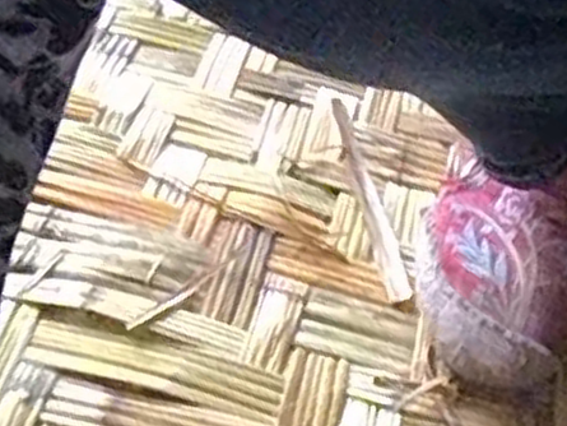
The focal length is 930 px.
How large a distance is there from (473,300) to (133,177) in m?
0.19

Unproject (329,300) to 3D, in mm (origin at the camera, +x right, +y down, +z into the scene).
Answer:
(23, 43, 456)

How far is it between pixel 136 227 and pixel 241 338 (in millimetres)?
79

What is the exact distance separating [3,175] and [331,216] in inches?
8.74

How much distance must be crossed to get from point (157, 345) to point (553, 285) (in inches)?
7.16

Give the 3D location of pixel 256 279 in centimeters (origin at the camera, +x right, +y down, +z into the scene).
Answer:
(-1.3, 3.2, 45.3)

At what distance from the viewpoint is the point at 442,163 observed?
20.26 inches

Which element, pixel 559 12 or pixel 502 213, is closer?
pixel 559 12

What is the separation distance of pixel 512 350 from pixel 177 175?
196 mm

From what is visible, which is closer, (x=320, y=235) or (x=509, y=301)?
(x=509, y=301)

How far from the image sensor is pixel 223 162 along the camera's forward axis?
501 millimetres

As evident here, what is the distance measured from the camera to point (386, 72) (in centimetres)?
36.6

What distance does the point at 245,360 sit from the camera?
42.7 cm

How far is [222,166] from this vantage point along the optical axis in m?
0.50

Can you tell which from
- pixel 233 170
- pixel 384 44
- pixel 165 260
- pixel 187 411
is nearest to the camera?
pixel 384 44

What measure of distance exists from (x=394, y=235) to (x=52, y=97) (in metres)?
0.21

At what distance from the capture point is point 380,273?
469mm

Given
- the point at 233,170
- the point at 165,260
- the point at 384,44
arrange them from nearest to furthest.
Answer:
the point at 384,44, the point at 165,260, the point at 233,170

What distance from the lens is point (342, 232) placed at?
18.98 inches

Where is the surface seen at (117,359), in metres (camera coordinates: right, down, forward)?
(-0.072, 0.064, 0.420)

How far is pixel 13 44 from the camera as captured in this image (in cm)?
27.7

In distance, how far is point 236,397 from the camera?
415mm
